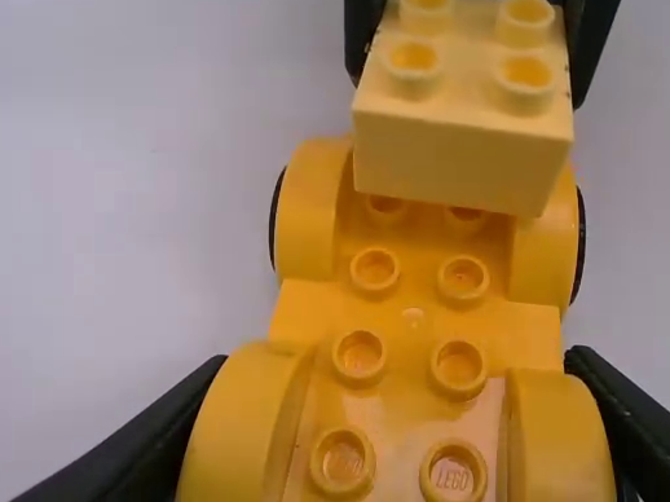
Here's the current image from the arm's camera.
In the wrist cam view, is the pale yellow square plastic block @ (x=463, y=114) up or down from where the gripper points, and by how much, in centimeters?
Up by 5 cm
How far sideways must you move the gripper to be aligned with the pale yellow square plastic block @ (x=463, y=114), in centimeters?
Right by 1 cm
